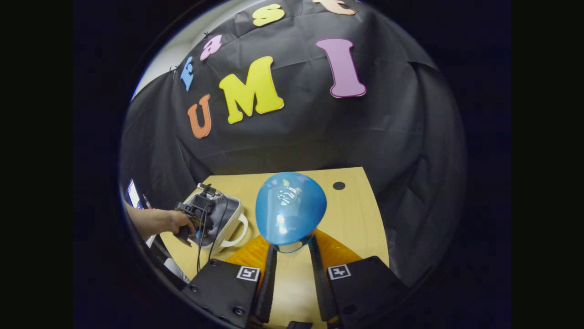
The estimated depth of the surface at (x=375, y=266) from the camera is 6.4 centimeters.
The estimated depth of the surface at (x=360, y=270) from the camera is 6.4 centimeters.
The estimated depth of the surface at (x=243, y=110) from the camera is 68.1 centimeters.
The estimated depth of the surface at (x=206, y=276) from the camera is 5.8 centimeters.
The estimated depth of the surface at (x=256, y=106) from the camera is 65.5 centimeters.
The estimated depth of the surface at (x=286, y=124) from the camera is 67.3 centimeters.
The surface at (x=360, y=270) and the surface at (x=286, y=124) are 70.3 centimeters apart.
